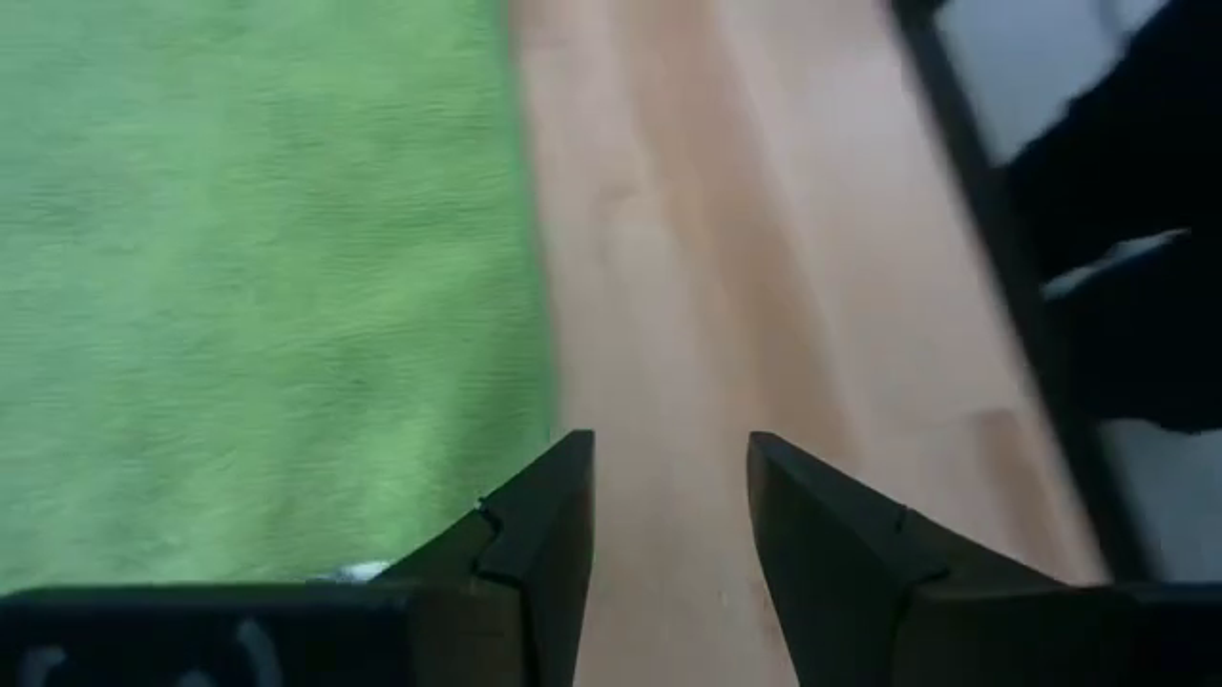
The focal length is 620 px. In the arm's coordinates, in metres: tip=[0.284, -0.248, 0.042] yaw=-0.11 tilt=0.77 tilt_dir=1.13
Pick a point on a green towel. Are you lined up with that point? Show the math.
Green towel: pixel (277, 365)
Spot straight below the gripper: (615, 485)
Offset right in the image ≈ -0.073 m
Offset up in the image ≈ 0.021 m
Image right, in the arm's axes = (cos(yaw), sin(yaw)) = (cos(-0.11), sin(-0.11)) = (0.994, -0.110)
Image up, in the arm's axes = (-sin(yaw), cos(yaw)) = (0.110, 0.994)
Move = offset right × image right + offset up × image up = -0.073 × (0.994, -0.110) + 0.021 × (0.110, 0.994) = (-0.070, 0.029) m
New position = tip + move = (0.284, -0.248) + (-0.070, 0.029) = (0.214, -0.219) m
Distance to move = √((-0.070)² + 0.029²) = 0.076 m
Lined up (within 0.02 m)? 0.076 ≥ 0.02, so no
